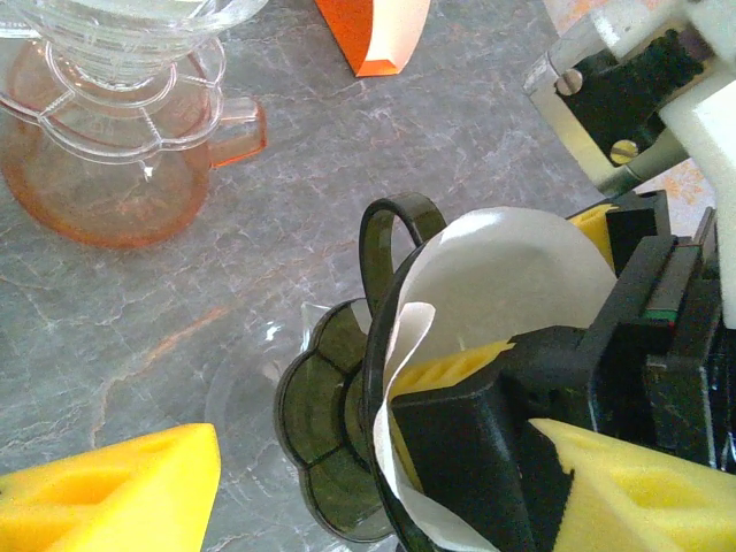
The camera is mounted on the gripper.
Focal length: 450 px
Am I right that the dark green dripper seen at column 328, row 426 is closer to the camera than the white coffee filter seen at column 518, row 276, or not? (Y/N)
N.

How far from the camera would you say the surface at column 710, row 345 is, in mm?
89mm.

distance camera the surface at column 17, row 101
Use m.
0.171m.

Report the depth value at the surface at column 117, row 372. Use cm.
24.0cm.

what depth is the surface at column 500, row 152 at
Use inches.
18.3in.

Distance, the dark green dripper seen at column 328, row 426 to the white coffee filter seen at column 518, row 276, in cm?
8.7cm.

